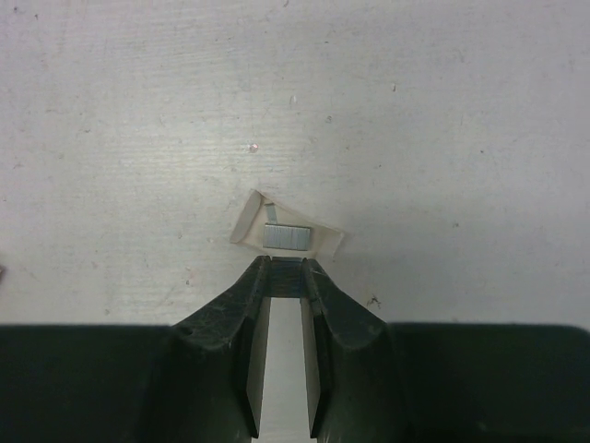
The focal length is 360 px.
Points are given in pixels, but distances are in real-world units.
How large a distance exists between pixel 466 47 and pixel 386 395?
8.08 inches

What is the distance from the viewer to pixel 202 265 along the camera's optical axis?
198 mm

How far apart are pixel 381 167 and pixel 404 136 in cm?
2.1

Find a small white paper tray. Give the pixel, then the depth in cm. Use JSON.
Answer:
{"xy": [247, 221], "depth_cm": 19.7}

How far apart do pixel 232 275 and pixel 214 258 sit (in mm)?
14

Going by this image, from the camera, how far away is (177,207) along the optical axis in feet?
0.645

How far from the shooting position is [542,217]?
0.639ft

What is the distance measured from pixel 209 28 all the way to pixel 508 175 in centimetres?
17.8

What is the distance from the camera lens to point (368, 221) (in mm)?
196

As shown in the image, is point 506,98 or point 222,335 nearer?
point 222,335

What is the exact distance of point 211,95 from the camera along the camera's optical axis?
193 mm

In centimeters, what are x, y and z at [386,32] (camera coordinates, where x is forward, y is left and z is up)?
(19.0, -4.9, 9.9)

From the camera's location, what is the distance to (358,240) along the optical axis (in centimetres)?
19.6

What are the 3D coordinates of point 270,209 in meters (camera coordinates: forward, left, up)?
(0.196, 0.012, 0.006)

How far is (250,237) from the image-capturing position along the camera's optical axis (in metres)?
0.197

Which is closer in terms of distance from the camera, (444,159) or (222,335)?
(222,335)

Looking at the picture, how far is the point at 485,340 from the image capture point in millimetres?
33
